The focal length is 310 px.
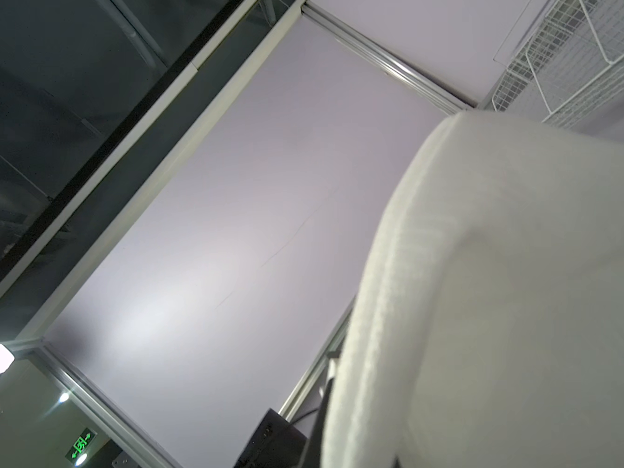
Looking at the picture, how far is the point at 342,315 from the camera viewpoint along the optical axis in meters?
0.713

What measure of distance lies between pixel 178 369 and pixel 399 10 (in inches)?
35.96

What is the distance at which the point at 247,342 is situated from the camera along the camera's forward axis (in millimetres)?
736

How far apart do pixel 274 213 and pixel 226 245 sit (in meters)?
0.135

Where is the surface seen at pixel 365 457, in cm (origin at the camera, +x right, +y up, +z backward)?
(1.1, -4.3, -6.5)

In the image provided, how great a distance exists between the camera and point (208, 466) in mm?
700

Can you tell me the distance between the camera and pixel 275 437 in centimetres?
32.8

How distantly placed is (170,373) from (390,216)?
2.629 feet

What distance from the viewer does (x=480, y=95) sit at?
2.319 ft

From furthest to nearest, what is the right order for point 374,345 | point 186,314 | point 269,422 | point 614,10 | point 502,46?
1. point 186,314
2. point 502,46
3. point 614,10
4. point 269,422
5. point 374,345

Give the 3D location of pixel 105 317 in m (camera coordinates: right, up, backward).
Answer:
(-0.469, -0.177, -0.784)

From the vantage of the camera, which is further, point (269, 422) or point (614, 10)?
point (614, 10)

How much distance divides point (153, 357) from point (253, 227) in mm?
346

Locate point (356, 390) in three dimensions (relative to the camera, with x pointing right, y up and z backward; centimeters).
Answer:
(1.0, -3.0, -6.6)

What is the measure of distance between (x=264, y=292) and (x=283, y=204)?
201 mm

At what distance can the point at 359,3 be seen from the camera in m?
0.772

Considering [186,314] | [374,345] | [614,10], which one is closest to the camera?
[374,345]

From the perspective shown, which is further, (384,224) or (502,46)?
(502,46)

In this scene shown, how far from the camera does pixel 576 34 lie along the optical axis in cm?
45.5

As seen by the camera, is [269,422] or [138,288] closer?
[269,422]

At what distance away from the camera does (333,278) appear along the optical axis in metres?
0.739

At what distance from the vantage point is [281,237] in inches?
30.38

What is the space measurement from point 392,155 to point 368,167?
0.070 m
